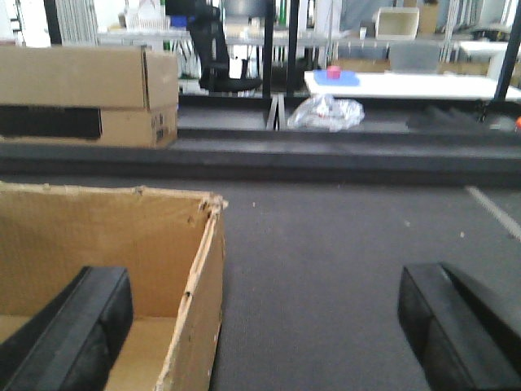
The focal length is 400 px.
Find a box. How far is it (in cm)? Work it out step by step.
Position in the image: (129, 77)
Opposite edges: (88, 107), (89, 47)
Apparent size = sqrt((89 - 88)^2 + (107 - 47)^2) = 60 px
Physical size: about 12.5 cm
Depth = focal length * physical size / apparent size = 400 * 12.5 / 60 = 83.3 cm
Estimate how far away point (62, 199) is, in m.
0.460
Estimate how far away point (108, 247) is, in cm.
48.2
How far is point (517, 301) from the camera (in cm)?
58.2
